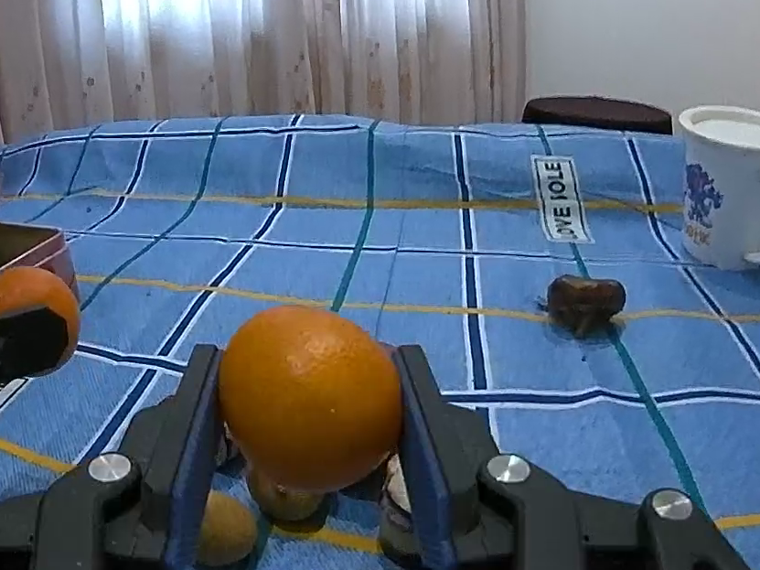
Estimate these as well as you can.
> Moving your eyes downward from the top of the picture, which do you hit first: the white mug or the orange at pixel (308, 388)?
The white mug
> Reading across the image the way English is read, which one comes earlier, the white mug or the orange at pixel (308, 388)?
The orange
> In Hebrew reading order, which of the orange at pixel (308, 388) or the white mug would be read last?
The orange
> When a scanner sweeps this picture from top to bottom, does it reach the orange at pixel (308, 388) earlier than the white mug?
No
